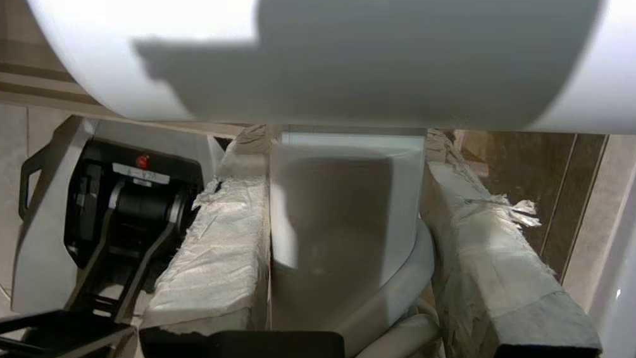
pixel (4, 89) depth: 0.73 meters
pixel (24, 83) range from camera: 0.79 meters
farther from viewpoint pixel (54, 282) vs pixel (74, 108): pixel (54, 282)
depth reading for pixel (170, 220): 0.90 meters
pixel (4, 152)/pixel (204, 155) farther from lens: pixel (4, 152)
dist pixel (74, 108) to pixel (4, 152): 0.61 meters
